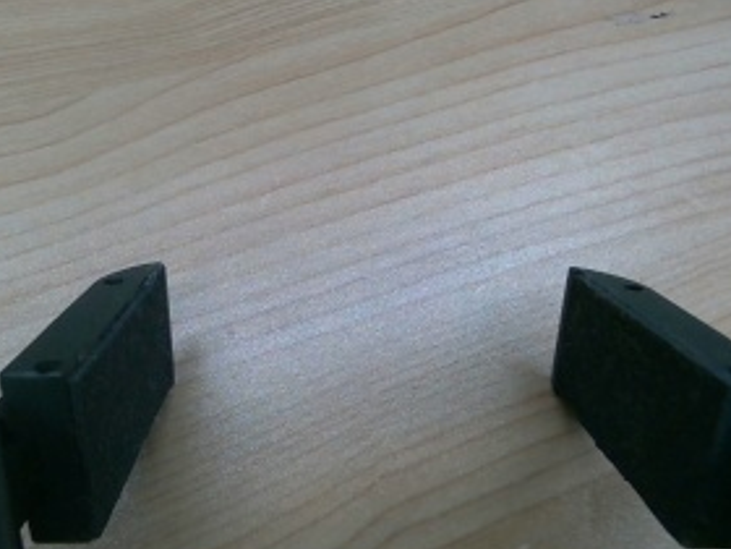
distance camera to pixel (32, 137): 128 millimetres.
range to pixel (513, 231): 128 millimetres.
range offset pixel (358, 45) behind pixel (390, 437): 46 millimetres.
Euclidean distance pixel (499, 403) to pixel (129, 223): 86 millimetres.
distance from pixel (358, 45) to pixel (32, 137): 86 millimetres.
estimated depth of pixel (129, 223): 120 millimetres.
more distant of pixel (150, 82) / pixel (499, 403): Pixel (150, 82).
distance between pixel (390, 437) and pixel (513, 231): 53 millimetres.
